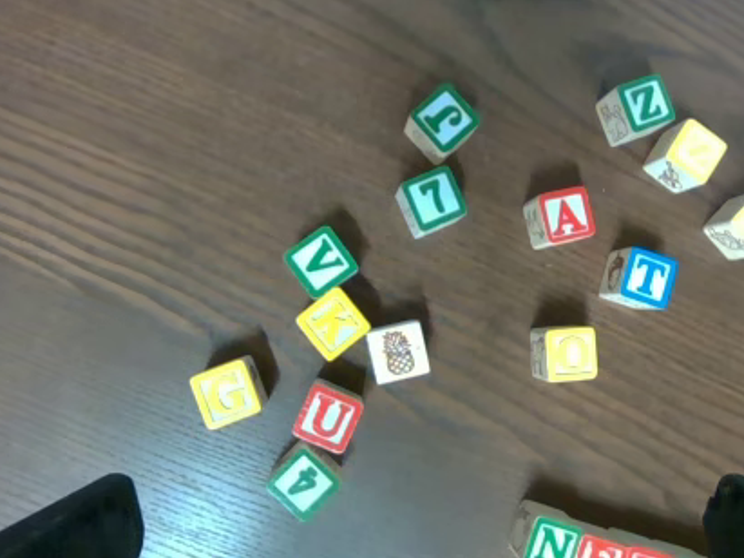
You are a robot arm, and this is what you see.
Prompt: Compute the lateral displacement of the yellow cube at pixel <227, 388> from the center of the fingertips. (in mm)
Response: 102mm left

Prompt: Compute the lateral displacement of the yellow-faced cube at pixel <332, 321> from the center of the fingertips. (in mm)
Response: 47mm left

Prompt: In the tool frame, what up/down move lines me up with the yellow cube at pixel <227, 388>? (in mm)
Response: 107mm down

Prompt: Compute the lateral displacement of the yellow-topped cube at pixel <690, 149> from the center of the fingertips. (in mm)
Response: 162mm right

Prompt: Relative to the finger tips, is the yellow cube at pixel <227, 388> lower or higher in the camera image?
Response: higher

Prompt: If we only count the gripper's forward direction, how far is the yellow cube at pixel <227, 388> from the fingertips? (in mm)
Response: 189mm

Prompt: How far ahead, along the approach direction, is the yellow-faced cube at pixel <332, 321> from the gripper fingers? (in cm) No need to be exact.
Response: 21cm

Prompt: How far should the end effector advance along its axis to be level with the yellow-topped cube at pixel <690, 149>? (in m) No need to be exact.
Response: 0.28m

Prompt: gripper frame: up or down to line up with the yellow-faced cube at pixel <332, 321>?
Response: down

